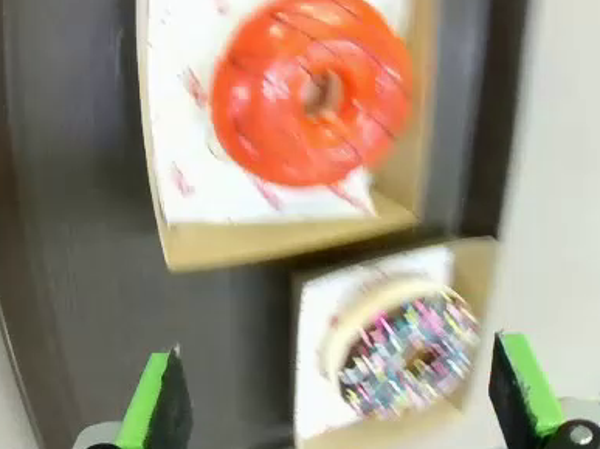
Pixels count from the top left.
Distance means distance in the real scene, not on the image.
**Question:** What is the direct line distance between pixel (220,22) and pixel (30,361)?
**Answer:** roughly 0.188 m

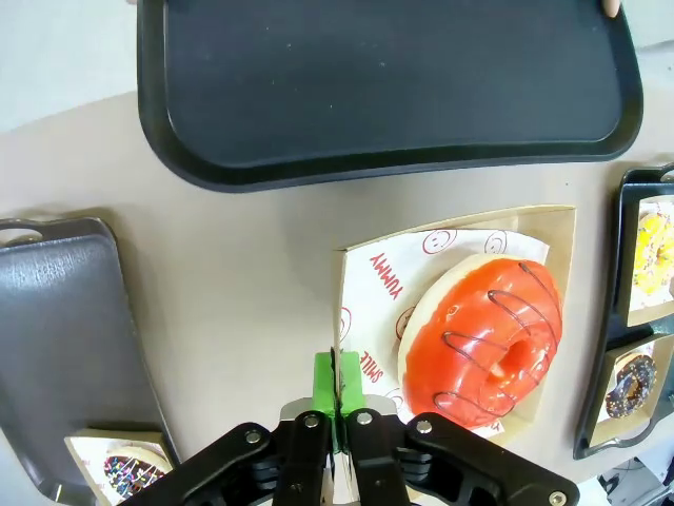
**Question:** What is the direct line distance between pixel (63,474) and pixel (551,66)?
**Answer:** roughly 0.764 m

